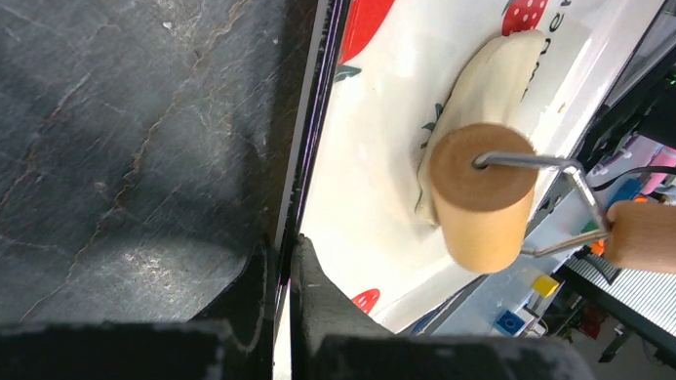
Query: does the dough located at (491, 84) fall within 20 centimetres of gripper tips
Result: Yes
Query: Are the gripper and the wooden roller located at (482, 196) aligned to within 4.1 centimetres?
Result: No
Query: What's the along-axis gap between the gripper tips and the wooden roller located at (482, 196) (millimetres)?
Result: 22 millimetres
